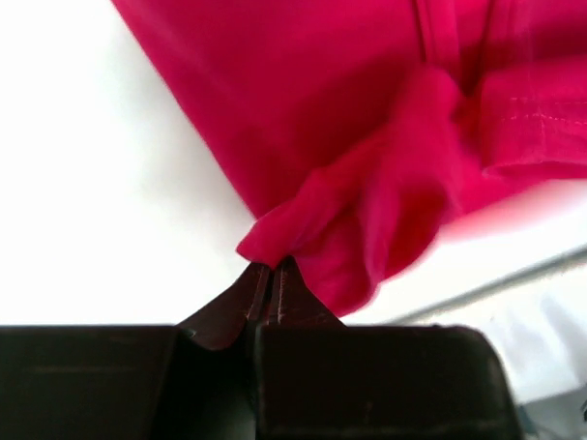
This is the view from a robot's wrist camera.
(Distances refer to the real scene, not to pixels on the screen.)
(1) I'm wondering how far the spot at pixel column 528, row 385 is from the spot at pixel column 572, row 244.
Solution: 485 millimetres
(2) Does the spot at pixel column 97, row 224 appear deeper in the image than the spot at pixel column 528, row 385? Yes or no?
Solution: no
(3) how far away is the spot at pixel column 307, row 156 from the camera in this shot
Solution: 192 millimetres
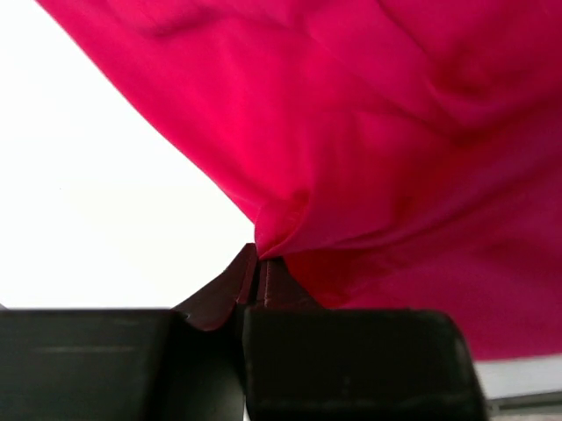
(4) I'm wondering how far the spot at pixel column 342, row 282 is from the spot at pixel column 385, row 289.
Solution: 22 millimetres
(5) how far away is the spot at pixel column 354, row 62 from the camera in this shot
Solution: 132 millimetres
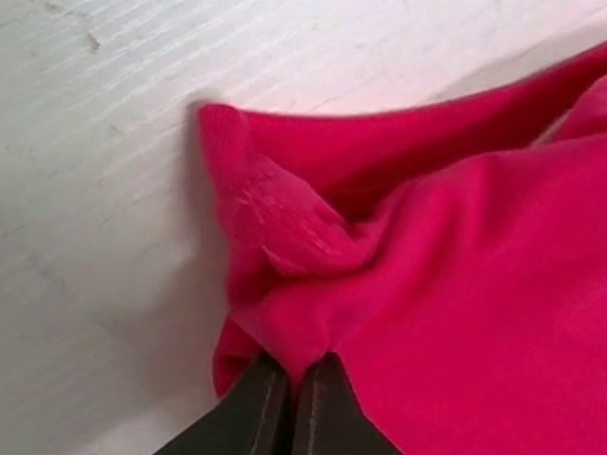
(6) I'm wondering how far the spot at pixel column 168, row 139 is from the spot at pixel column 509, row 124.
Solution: 85 millimetres
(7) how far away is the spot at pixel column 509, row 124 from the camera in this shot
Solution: 184 millimetres
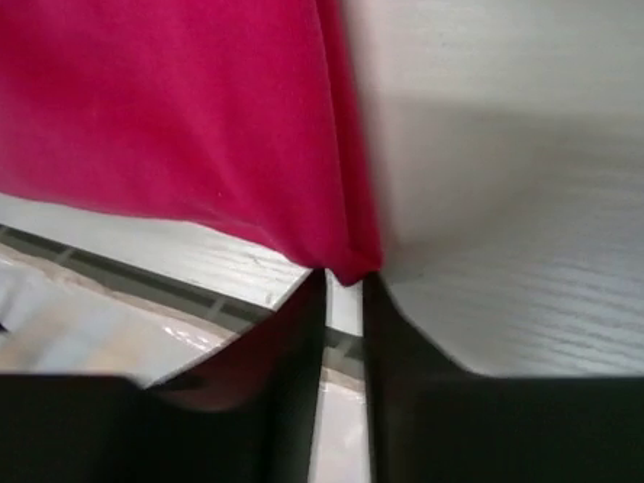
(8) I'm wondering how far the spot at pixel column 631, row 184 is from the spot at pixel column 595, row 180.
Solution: 6 millimetres
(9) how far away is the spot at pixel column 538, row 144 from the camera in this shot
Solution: 94 millimetres
